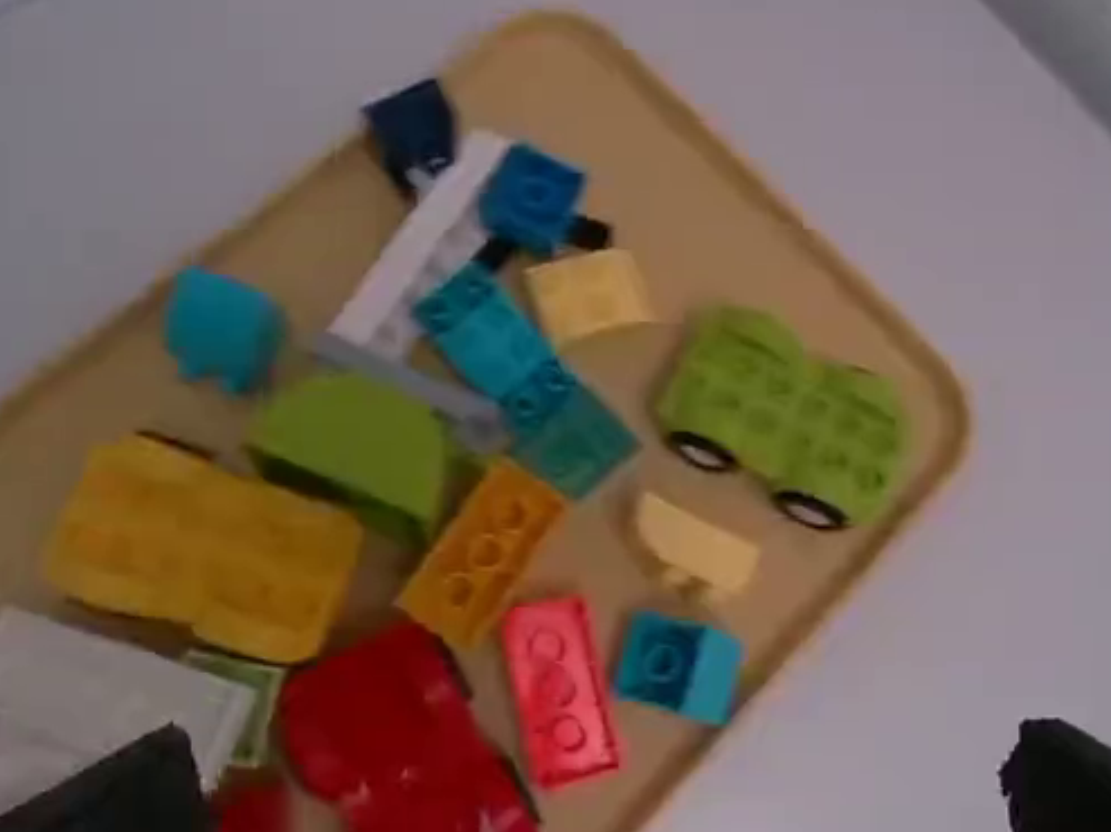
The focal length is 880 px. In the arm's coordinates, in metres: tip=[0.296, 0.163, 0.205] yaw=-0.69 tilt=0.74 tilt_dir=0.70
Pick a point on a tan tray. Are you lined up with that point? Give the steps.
Tan tray: pixel (723, 221)
Where the gripper would land if lowered vertically: (503, 722)
Offset right in the image ≈ 0.089 m
Offset up in the image ≈ 0.205 m
Image right, in the arm's axes = (cos(yaw), sin(yaw)) = (cos(-0.69), sin(-0.69)) = (0.771, -0.637)
Image up, in the arm's axes = (-sin(yaw), cos(yaw)) = (0.637, 0.771)
Move = offset right * image right + offset up * image up = 0.089 * (0.771, -0.637) + 0.205 * (0.637, 0.771) = (0.199, 0.101) m
Goal = tip + move = (0.296, 0.163) + (0.199, 0.101) = (0.495, 0.264) m
Length of the move = sqrt(0.199^2 + 0.101^2) = 0.223 m
Lined up (within 0.02 m)? 0.223 >= 0.02, so no
